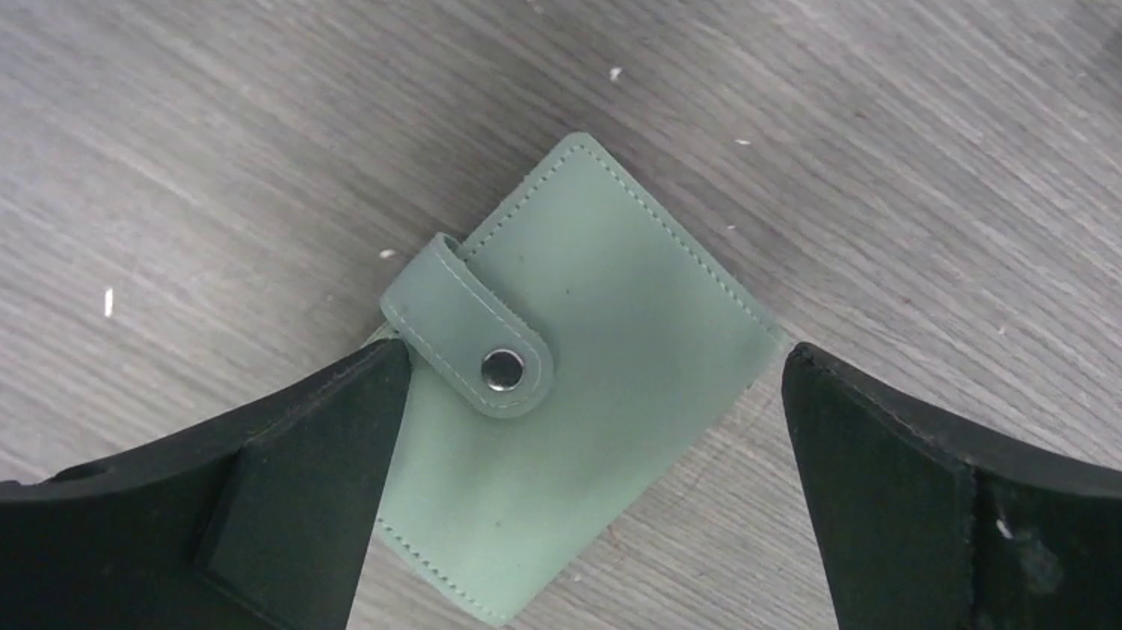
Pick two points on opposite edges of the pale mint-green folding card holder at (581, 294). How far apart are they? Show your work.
True size ~ 7.9 cm
Opposite edges: (411, 262), (641, 491)
Size in the image = sqrt((641 - 411)**2 + (491 - 262)**2) = 325 px
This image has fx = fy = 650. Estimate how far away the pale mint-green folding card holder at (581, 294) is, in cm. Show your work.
Depth = focal length * true size / size in the image = 650 * 7.9 / 325 = 15.8 cm
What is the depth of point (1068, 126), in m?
0.172
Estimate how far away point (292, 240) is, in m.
0.160
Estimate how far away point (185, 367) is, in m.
0.163
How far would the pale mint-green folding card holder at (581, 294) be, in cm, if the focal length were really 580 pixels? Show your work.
Depth = focal length * true size / size in the image = 580 * 7.9 / 325 = 14.1 cm
